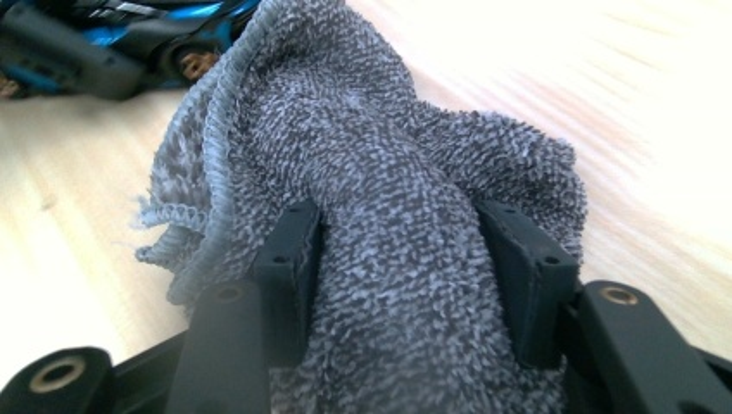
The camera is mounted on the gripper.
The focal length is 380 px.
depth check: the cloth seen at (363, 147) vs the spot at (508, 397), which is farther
the cloth seen at (363, 147)
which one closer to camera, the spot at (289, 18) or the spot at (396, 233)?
the spot at (396, 233)
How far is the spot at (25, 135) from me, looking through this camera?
around 15.3 cm
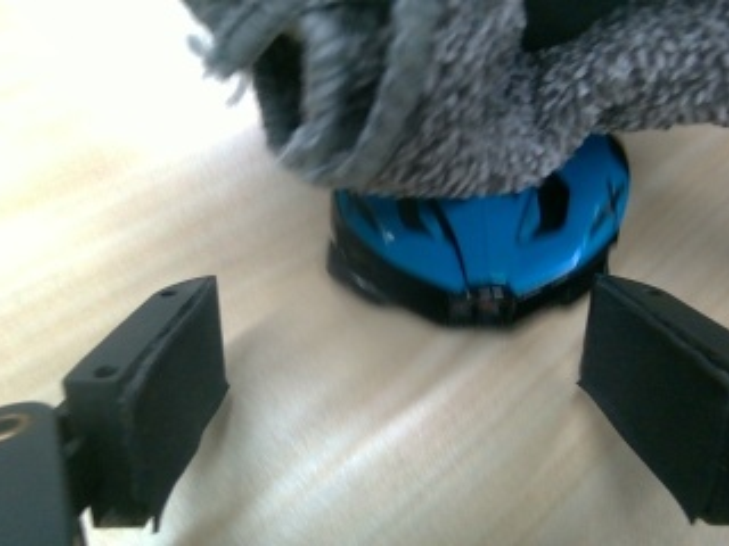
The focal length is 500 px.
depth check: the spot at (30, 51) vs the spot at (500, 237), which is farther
the spot at (30, 51)
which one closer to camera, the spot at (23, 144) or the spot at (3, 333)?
the spot at (3, 333)
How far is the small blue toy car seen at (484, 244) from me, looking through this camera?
around 10.0 cm
